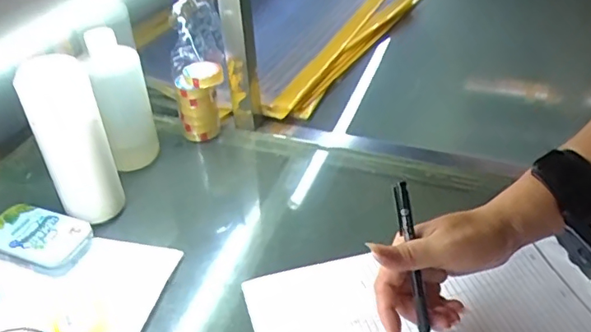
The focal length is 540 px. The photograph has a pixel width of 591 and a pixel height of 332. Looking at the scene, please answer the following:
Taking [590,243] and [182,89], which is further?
[182,89]

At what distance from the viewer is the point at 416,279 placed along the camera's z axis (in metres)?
0.417

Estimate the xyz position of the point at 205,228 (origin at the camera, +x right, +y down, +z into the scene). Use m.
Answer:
(-0.132, 0.092, 0.793)

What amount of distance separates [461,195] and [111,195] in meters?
0.412

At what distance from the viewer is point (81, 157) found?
1.894 ft

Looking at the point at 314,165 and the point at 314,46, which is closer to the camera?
the point at 314,46

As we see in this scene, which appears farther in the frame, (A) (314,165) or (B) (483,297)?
(A) (314,165)

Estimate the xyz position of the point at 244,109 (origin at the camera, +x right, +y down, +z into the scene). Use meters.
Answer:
(-0.068, -0.075, 0.724)

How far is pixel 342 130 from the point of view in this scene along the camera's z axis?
1.210 metres

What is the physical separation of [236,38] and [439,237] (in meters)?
0.405

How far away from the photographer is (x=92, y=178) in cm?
60.8

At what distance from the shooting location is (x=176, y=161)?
702 mm

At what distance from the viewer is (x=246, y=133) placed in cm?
73.6

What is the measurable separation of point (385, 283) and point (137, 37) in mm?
852

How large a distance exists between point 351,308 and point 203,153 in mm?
322

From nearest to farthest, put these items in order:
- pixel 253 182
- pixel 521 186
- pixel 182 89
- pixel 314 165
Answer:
pixel 521 186
pixel 182 89
pixel 253 182
pixel 314 165

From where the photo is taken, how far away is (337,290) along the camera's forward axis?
508 mm

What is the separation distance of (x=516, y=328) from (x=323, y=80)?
0.487 meters

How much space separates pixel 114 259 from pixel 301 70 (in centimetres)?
45.2

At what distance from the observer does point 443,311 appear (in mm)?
436

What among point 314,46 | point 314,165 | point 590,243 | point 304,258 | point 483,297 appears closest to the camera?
point 590,243

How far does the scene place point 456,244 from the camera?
16.07 inches

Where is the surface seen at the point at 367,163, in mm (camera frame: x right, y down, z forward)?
(89, -3, 667)
